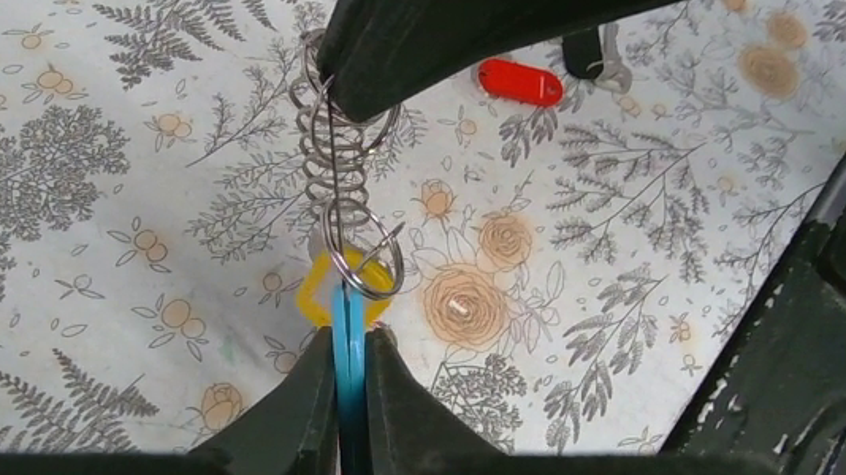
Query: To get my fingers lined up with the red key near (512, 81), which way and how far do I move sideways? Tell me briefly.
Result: Should be 8.2 cm to the right.
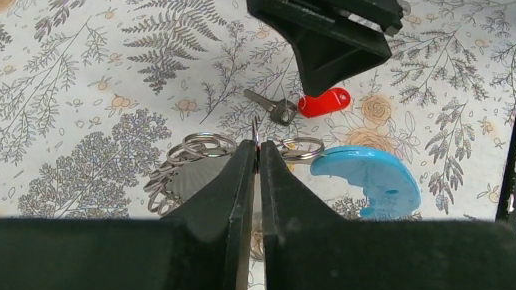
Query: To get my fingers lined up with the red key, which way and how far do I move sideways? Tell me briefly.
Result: Should be 6.6 cm to the right.
